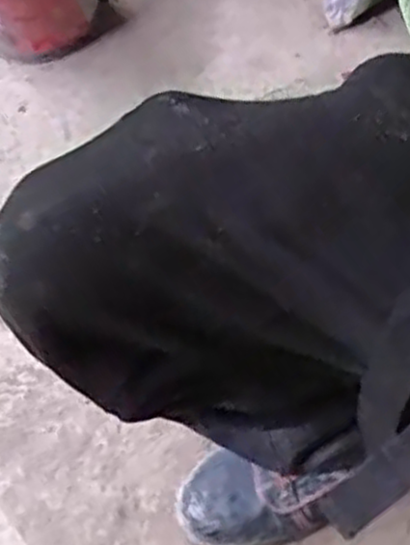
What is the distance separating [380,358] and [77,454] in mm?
512

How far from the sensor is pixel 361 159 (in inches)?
17.25

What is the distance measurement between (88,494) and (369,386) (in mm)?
486

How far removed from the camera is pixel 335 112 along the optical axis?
18.26 inches

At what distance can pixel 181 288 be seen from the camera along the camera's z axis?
40.6cm

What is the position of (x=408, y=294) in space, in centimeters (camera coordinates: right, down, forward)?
(10.2, 1.1, 37.9)

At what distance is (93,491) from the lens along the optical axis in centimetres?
79.8

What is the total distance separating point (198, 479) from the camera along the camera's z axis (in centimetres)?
72.1

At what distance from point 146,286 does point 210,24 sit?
70.7 cm

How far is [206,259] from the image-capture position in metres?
0.405

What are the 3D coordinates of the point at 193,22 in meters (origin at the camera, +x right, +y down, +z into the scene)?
(-0.015, -0.340, 1.027)

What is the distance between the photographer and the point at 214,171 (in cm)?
42.8

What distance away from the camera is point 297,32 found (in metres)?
0.983

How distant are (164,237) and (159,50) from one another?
0.660 metres

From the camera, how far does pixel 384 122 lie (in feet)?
1.468

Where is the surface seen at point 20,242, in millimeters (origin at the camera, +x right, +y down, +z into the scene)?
(-93, -17, 410)
